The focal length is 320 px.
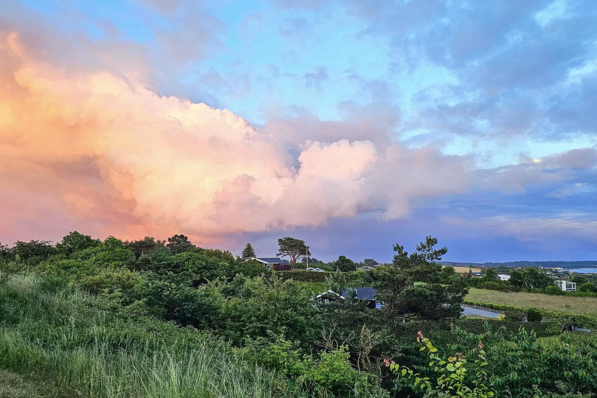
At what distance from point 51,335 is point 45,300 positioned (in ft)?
12.1

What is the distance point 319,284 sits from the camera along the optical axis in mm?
33500

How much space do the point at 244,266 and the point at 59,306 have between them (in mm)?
20461

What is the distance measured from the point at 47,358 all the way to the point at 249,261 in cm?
2972

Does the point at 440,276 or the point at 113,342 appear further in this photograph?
the point at 440,276

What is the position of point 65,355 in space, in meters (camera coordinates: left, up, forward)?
(3.40, -2.27, 4.66)

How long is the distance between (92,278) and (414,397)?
1292 centimetres

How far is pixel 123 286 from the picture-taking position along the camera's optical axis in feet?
44.4

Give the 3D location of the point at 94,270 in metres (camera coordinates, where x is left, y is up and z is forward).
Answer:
(11.99, -4.18, 18.75)

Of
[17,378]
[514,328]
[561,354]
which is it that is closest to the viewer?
[17,378]

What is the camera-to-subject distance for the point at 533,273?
41219mm

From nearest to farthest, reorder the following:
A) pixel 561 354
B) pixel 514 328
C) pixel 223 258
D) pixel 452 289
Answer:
1. pixel 561 354
2. pixel 452 289
3. pixel 514 328
4. pixel 223 258

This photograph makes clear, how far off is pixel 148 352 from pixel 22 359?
1.63 m

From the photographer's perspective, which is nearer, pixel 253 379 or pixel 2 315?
pixel 253 379

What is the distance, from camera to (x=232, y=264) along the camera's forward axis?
92.1 ft

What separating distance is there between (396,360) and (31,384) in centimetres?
1154

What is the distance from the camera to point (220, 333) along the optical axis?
34.1 feet

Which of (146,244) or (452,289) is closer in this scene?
(452,289)

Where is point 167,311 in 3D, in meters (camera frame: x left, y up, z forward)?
(4.67, -4.01, 11.38)

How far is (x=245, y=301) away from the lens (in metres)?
12.1

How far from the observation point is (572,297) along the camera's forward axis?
34.4 meters

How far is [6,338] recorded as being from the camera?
4.93 m

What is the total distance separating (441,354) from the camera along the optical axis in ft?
35.0
